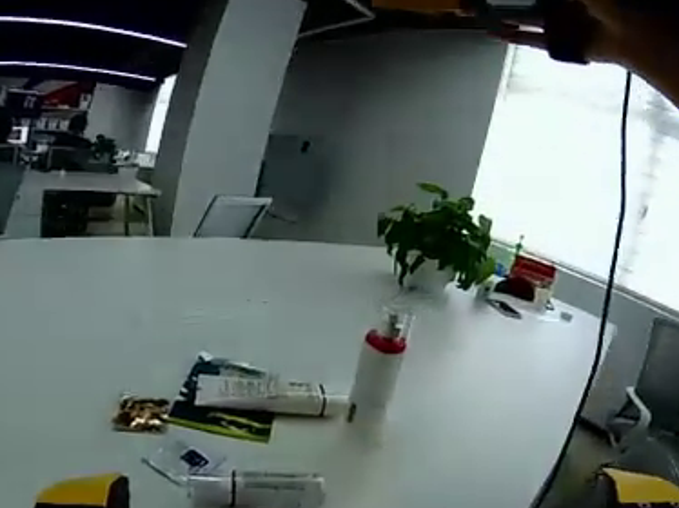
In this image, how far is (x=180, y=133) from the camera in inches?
109.71

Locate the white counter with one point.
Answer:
(11, 327)

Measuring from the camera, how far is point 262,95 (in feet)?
9.918

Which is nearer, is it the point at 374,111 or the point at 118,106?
the point at 374,111

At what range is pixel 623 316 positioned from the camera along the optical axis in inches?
74.84

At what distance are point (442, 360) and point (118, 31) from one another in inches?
214.49

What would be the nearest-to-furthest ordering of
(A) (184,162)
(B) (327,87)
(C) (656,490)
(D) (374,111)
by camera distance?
(C) (656,490) < (A) (184,162) < (D) (374,111) < (B) (327,87)

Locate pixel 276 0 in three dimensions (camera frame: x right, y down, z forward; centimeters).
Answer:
(-56.5, -220.0, 275.2)

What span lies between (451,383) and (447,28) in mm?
3215

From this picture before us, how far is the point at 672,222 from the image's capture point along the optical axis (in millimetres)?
1723

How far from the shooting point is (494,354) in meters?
0.800

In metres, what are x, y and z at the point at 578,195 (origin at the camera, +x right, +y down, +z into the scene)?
(1.573, -0.444, 2.187)

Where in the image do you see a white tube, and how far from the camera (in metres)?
[267,398], 0.424 metres

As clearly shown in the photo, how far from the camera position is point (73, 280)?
66.0 centimetres

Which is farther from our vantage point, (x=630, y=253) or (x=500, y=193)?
(x=500, y=193)

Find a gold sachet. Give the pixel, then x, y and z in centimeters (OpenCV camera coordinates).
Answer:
(142,412), at (-22.6, 17.0, 36.5)

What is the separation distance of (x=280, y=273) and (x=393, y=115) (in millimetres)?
2553

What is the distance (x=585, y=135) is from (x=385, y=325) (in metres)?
2.548

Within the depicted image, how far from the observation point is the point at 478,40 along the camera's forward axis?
265.4cm

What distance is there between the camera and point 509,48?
2.477m

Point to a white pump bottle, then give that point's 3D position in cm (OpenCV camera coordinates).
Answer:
(373, 376), at (3.6, 13.4, 40.4)

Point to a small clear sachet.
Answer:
[187,459]

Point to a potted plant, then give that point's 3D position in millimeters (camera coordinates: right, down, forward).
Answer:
[438, 234], at (293, -61, 1119)
